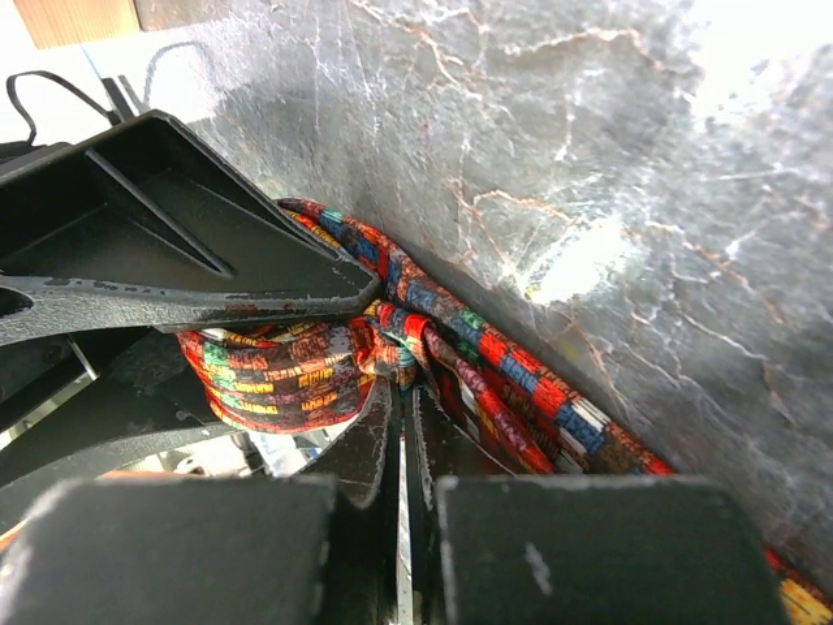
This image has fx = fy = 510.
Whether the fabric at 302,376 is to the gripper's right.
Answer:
No.
